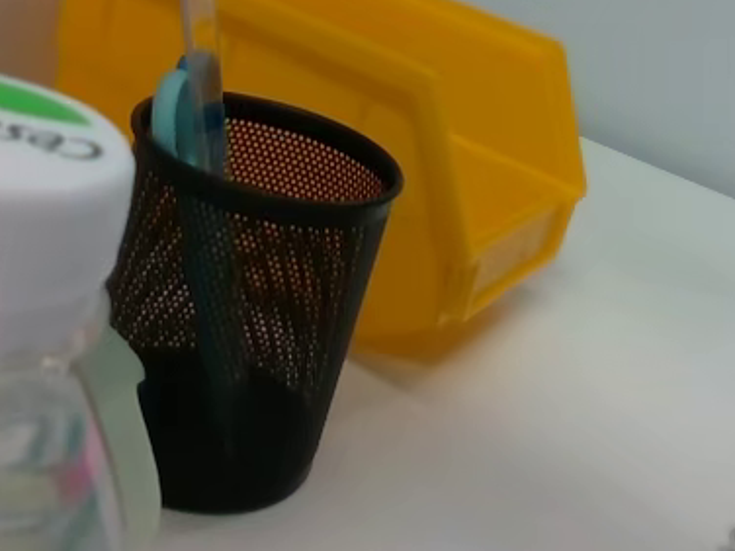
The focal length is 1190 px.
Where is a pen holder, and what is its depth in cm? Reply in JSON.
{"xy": [239, 280], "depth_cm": 32.9}
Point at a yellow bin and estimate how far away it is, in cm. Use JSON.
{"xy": [462, 90], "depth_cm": 56.0}
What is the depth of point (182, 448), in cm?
34.3
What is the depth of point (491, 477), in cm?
41.6
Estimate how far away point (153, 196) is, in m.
0.33
